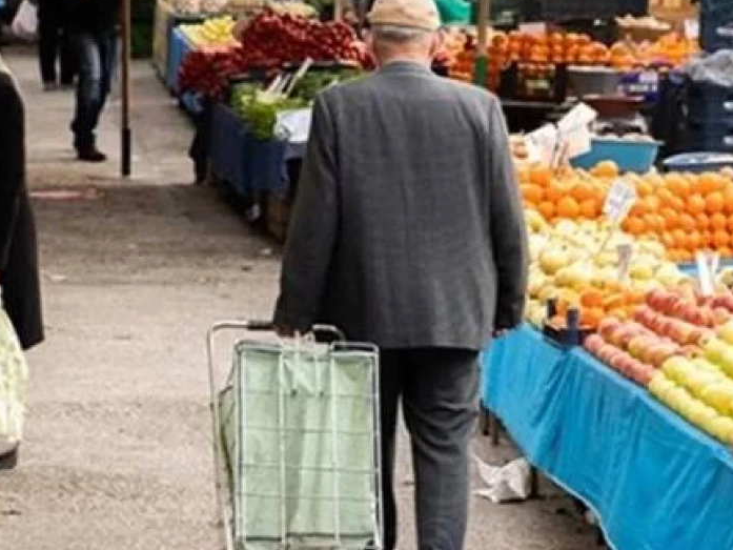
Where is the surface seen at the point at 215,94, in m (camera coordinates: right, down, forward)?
(-1.07, -1.28, 21.75)

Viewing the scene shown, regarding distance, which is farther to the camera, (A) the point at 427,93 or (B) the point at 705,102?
(B) the point at 705,102

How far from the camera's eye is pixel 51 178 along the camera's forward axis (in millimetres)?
22479

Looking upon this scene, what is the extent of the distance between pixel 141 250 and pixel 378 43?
31.2ft

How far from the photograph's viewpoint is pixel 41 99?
29219 millimetres

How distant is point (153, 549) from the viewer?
33.4ft

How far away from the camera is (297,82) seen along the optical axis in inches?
781

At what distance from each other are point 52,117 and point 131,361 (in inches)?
526

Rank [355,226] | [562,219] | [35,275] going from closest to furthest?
[355,226] → [35,275] → [562,219]

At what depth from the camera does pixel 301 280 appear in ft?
29.1

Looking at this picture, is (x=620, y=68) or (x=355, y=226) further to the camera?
(x=620, y=68)

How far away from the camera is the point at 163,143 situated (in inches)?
1010

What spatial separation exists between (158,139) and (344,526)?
57.8 feet

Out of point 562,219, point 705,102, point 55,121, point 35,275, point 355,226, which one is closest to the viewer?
point 355,226

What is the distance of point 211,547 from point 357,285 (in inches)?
64.6

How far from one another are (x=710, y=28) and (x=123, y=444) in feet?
32.3

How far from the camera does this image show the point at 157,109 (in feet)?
94.7

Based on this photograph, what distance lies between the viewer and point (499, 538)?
1050cm

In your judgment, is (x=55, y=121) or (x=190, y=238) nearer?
(x=190, y=238)

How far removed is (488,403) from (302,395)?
3450 mm

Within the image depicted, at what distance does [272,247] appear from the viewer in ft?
61.5

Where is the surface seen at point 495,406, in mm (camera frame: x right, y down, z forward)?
(494, 502, 11817)

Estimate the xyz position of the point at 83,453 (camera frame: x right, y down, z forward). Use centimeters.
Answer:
(-109, 69, 1189)
